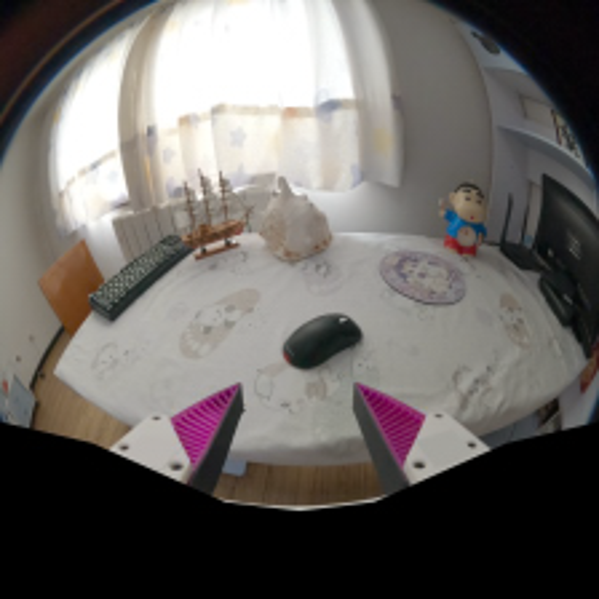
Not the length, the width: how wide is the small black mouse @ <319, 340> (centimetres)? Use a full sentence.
The width of the small black mouse @ <319, 340> is 6.4 centimetres.

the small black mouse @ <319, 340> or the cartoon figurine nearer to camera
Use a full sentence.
From the camera's viewpoint, the closer of the small black mouse @ <319, 340> and the cartoon figurine is the small black mouse.

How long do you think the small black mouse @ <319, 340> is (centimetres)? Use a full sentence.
At full length, the small black mouse @ <319, 340> measures close to 11.4 centimetres.

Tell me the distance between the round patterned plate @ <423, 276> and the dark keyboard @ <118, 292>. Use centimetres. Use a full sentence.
As the crow flies, the round patterned plate @ <423, 276> to the dark keyboard @ <118, 292> is 71.3 centimetres.

